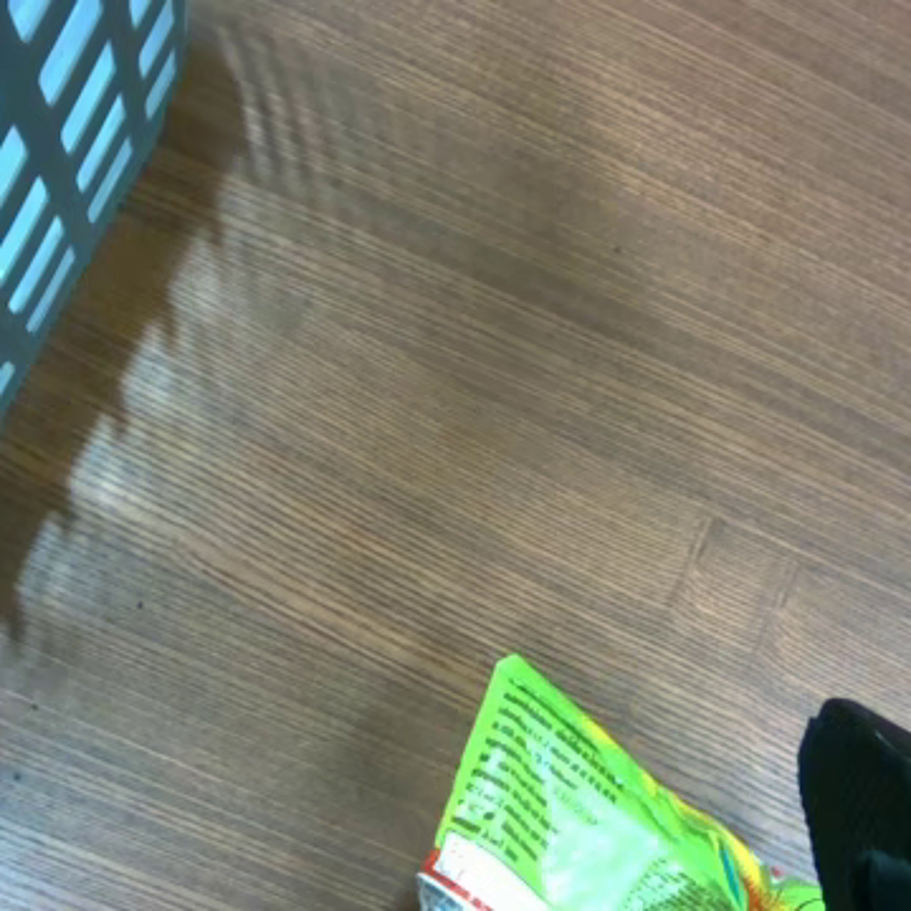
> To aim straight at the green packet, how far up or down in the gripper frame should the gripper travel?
down by 5.6 in
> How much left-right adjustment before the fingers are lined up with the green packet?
right by 2.0 in
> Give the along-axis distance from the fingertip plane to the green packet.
4.1 in
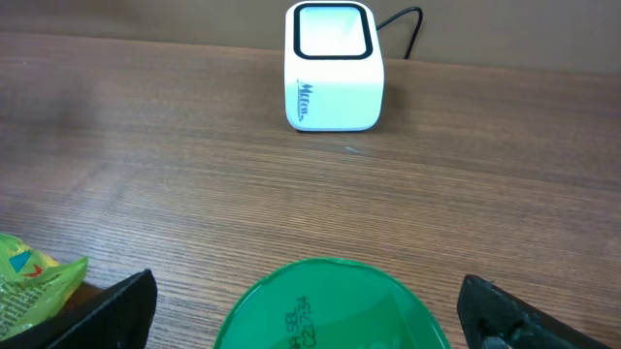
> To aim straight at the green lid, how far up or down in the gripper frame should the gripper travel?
down by 0.2 in
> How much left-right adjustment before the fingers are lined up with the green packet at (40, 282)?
left by 5.6 in
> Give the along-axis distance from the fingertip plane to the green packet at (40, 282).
2.1 in
